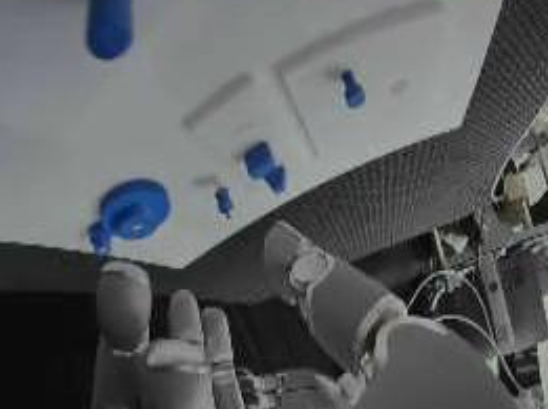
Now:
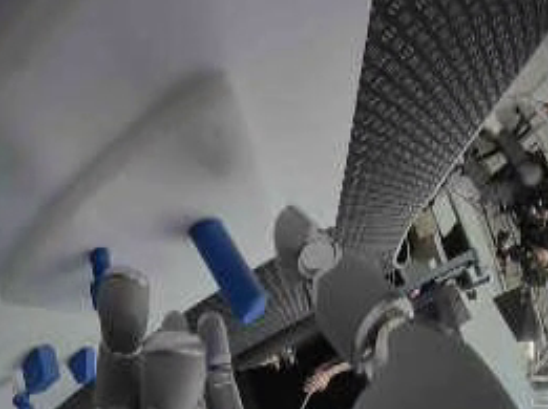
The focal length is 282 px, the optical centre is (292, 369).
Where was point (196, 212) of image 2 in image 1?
[396, 79]
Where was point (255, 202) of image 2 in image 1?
[424, 87]
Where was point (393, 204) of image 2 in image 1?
[499, 127]
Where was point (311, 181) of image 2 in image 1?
[456, 85]
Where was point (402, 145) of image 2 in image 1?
[510, 76]
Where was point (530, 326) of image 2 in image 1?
out of view
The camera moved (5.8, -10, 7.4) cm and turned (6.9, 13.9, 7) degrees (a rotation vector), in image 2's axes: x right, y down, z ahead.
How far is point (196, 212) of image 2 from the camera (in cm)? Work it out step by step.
In image 1: (396, 79)
Lens distortion: too large to triangulate
Depth ~ 11.7 cm
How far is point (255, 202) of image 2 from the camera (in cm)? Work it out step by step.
In image 1: (424, 87)
Lens distortion: too large to triangulate
Depth ~ 13.7 cm
